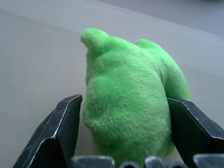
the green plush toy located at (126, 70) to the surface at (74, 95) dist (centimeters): 4.7
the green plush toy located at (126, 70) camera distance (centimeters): 7.9
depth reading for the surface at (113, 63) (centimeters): 8.3
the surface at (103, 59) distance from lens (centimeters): 8.7
